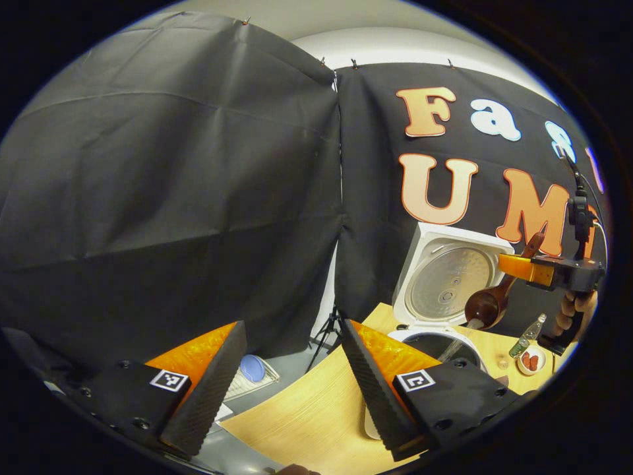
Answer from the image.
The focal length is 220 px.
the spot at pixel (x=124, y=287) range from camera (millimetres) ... 303
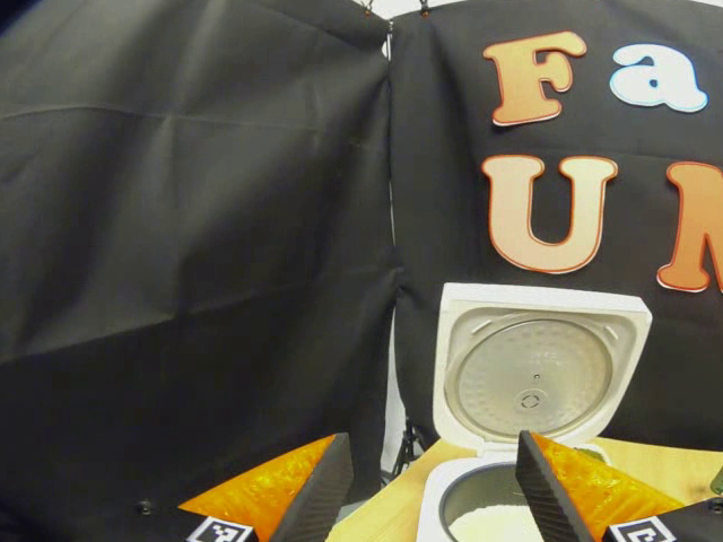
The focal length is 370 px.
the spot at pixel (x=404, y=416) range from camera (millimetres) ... 1223
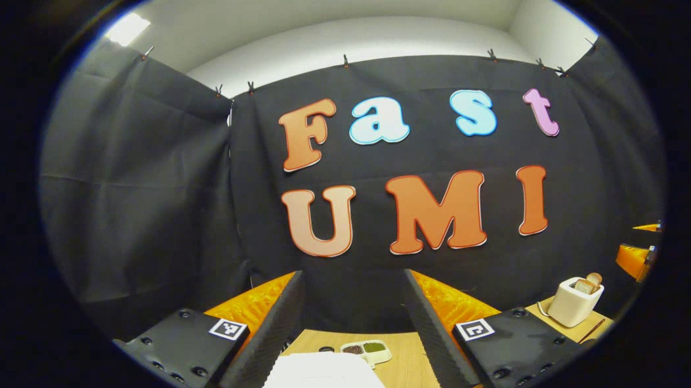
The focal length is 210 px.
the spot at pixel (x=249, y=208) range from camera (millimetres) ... 963
